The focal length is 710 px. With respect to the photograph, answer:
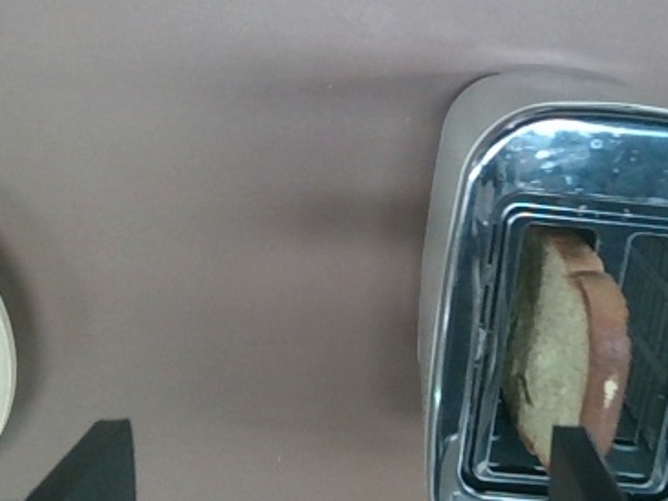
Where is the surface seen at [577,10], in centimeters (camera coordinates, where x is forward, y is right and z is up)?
(46.5, 16.9, 16.7)

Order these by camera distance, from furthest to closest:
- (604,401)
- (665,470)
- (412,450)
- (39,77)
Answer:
1. (412,450)
2. (39,77)
3. (665,470)
4. (604,401)

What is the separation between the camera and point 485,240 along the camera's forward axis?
33.9 centimetres

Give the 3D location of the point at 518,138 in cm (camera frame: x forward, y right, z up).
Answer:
(32.1, 8.6, 5.2)

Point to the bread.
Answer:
(559, 337)

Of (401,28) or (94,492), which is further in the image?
(401,28)

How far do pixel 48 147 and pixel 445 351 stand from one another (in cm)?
34.1

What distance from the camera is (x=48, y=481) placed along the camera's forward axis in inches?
5.20

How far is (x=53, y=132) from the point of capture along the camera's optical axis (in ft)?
1.74

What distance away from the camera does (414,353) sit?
1.841 ft

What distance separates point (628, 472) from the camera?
0.39m

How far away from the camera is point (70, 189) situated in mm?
543

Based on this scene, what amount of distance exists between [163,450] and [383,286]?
0.761 feet

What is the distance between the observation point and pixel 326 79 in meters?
0.50

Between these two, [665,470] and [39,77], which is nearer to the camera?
[665,470]

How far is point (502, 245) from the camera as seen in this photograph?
0.34 m

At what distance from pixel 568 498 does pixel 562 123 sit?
0.22 m

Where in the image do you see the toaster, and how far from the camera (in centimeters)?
[474,291], 34.9 centimeters

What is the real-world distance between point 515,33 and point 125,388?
0.41 meters
